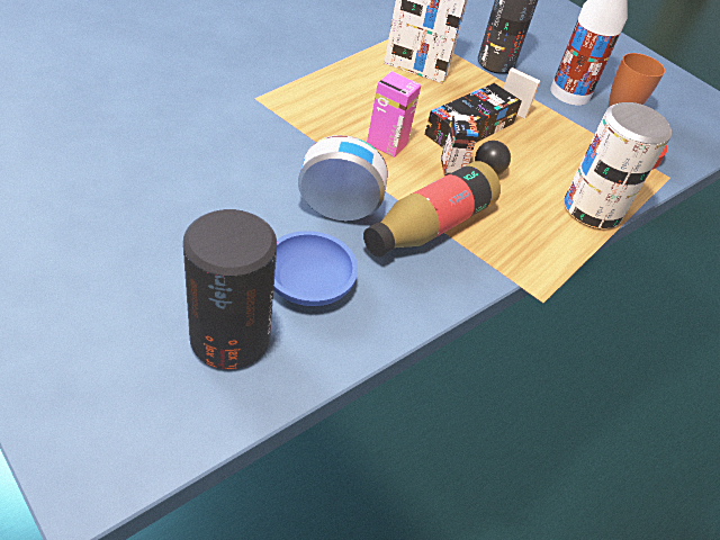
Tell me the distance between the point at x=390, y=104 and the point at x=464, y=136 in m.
0.085
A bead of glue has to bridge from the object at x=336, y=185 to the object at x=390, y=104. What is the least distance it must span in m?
0.088
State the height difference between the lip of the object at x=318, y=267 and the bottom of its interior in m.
0.017
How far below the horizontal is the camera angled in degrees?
47
